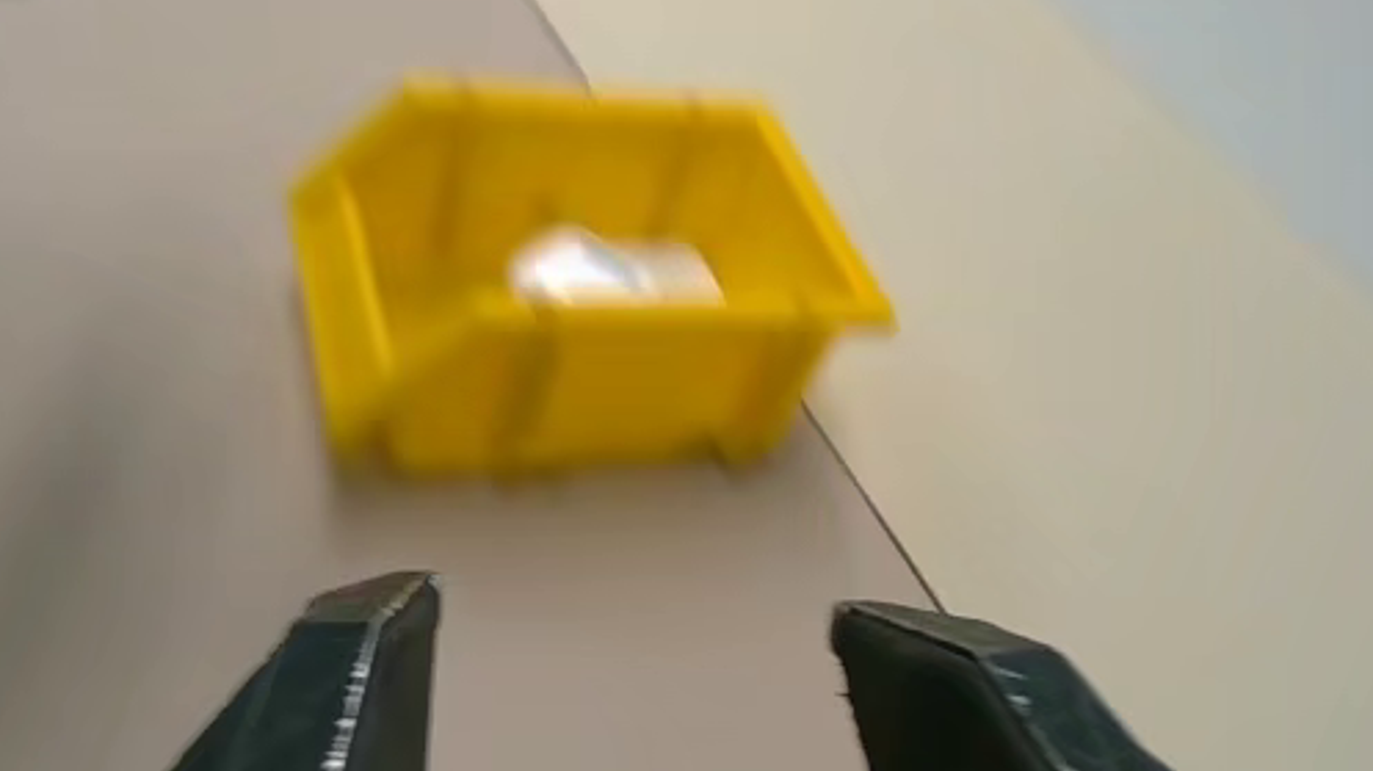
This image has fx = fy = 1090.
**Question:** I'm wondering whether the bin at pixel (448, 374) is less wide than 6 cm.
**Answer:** no

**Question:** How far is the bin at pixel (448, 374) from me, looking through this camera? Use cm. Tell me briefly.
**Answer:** I'd estimate 30.2 cm.

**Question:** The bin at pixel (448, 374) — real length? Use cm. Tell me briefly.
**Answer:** Around 18.0 cm long.

